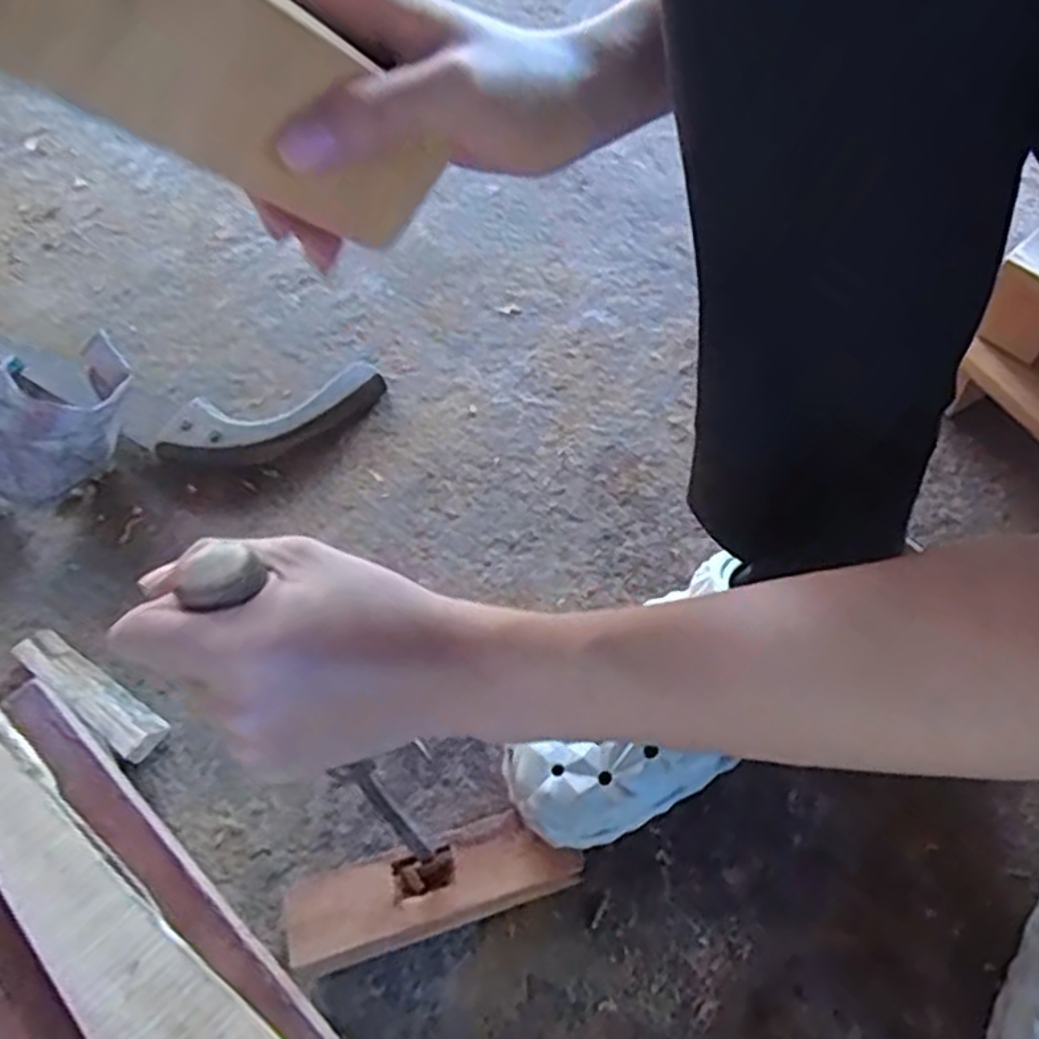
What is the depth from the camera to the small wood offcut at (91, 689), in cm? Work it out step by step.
Edges: (20, 641), (155, 749)
Physical size parallel to the image plane ≈ 11.4 cm
Size in pixels = sqrt((155 - 20)^2 + (749 - 641)^2) = 173 px
Focal length ≈ 860 px
Depth = focal length * physical size / size in pixels = 860 * 11.4 / 173 = 56.7 cm
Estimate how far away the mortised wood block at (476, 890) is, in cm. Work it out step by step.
Edges: (286, 952), (580, 853)
Physical size parallel to the image plane ≈ 17.6 cm
Size in pixels = sqrt((580 - 286)^2 + (952 - 853)^2) = 310 px
Depth = focal length * physical size / size in pixels = 860 * 17.6 / 310 = 48.8 cm
